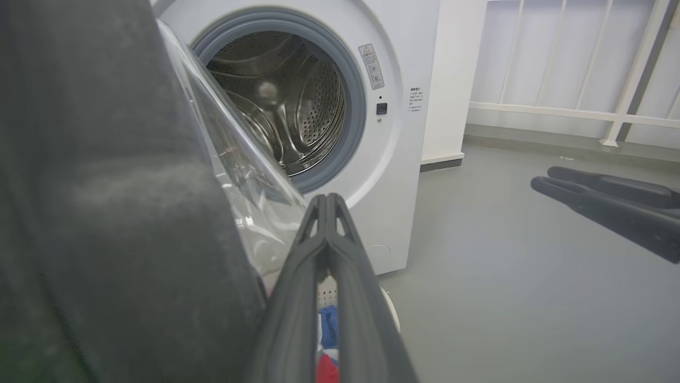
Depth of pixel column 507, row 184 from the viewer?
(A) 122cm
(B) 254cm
(A) 122cm
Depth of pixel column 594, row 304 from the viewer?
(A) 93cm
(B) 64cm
(B) 64cm
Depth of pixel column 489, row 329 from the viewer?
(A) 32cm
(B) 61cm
(B) 61cm
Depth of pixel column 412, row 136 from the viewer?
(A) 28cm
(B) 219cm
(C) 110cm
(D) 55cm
(D) 55cm
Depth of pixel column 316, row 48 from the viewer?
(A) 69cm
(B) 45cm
(B) 45cm
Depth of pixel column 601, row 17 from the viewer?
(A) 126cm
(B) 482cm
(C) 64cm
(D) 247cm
(A) 126cm
